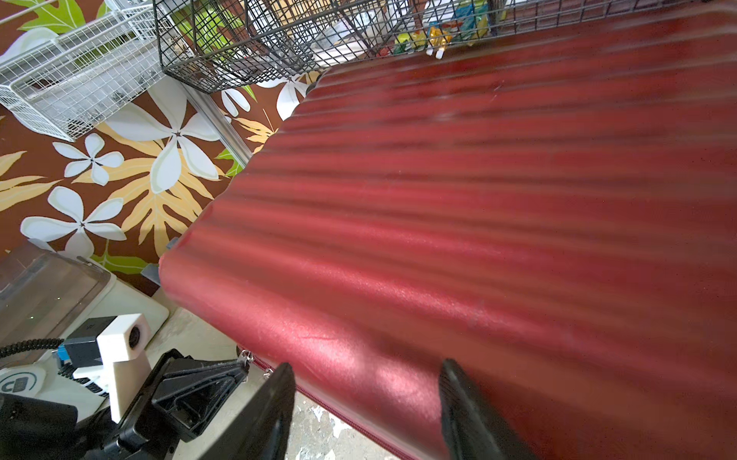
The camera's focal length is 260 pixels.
Input: Estimate, in the real 3D scene, the distance from point (513, 410) to point (671, 193). Reply in plain English.
Output: I'd say 10.3 centimetres.
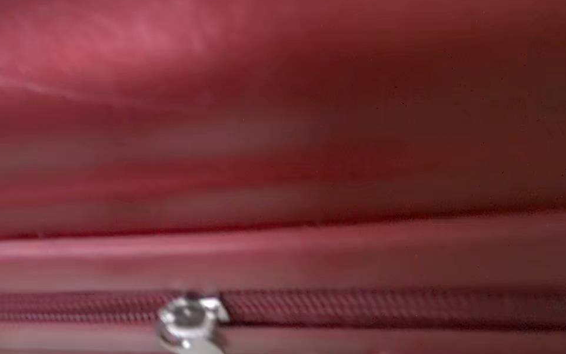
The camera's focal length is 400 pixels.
Input: Estimate, in the real 3D scene, the distance from point (83, 142) to point (82, 3). Reply in plain English.
Output: I'd say 1.5 centimetres.
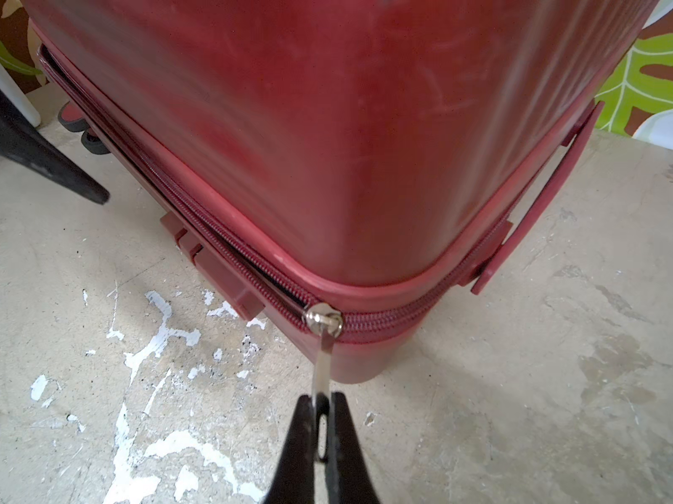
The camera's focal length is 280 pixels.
Input: Estimate, in the real 3D scene, the distance from point (111, 244) to point (584, 431). Reply in plain English.
Output: I'd say 42.9 centimetres.
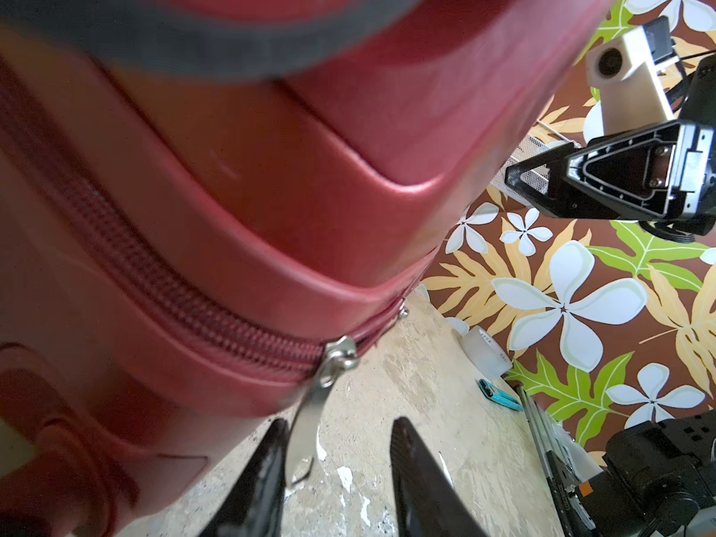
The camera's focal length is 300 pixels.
Input: Estimate, in the real 3D scene, the distance from point (602, 466) to point (422, 406). Reply in plain English.
Output: I'd say 63.4 centimetres.
